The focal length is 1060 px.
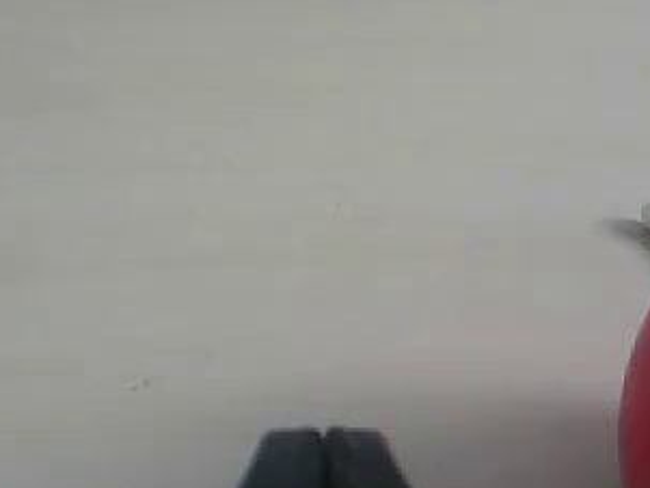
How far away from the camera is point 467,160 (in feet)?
1.700

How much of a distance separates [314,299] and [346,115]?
15.0 cm

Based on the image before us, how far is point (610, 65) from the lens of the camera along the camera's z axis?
60.5 centimetres

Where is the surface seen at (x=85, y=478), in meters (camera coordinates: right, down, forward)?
(-0.079, 0.077, 0.351)

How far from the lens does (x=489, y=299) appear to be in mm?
432

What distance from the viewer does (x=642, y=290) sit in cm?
44.0

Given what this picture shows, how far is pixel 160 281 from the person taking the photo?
1.422 ft

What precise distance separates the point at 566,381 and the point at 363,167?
0.160 m

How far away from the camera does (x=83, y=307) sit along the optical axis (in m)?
0.419

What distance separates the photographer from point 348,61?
0.598 metres

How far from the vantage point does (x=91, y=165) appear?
0.502 m

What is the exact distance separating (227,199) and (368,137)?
0.290 ft

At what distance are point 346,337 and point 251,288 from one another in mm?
48

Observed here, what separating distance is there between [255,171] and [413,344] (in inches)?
5.34

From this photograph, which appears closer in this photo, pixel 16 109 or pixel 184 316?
pixel 184 316

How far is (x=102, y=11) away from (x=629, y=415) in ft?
1.477

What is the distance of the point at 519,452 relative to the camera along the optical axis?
36.7 cm

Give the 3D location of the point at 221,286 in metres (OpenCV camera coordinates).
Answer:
(-0.042, 0.017, 0.433)

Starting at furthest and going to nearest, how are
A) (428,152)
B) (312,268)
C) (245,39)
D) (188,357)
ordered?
(245,39)
(428,152)
(312,268)
(188,357)

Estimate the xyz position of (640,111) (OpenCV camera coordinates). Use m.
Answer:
(0.167, -0.070, 0.564)

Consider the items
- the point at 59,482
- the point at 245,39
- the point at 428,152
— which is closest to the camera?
the point at 59,482

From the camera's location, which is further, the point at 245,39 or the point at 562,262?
the point at 245,39
